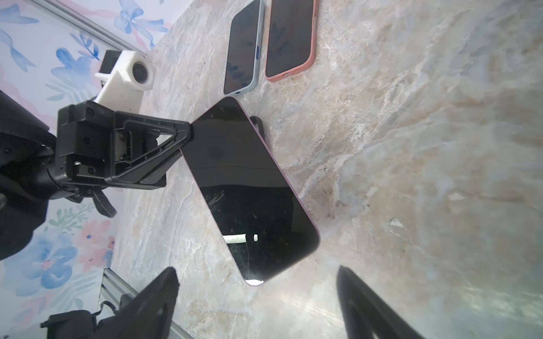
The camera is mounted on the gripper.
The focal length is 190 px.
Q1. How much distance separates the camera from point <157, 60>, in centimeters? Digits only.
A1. 63.5

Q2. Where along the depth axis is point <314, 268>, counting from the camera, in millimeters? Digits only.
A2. 194

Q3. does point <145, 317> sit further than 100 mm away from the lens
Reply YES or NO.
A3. NO

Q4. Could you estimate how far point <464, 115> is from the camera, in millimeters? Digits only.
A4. 143

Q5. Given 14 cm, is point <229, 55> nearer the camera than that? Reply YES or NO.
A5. NO

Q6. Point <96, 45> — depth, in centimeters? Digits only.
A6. 65.6

